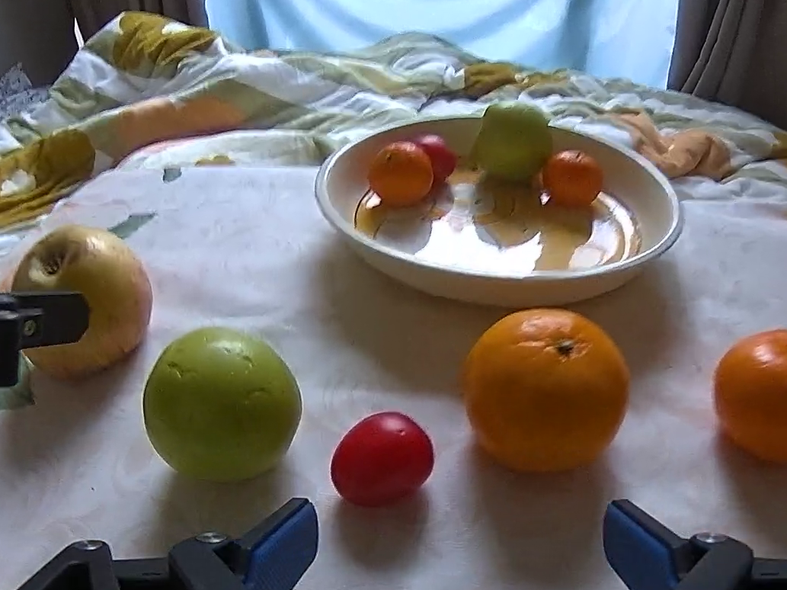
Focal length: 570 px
A rope from the camera is just long enough to reach the small red fruit near (438,150). Would it reach the green apple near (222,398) too?
yes
In a per-half count of items, which half's total, right or left, does the green apple add to?
left
To centre the green apple in the photo, should the green apple be slid right or left, as seen from the camera?
right
Towing the small red fruit near (438,150) and the green apple away from the lens together, is the green apple the trailing one?
yes
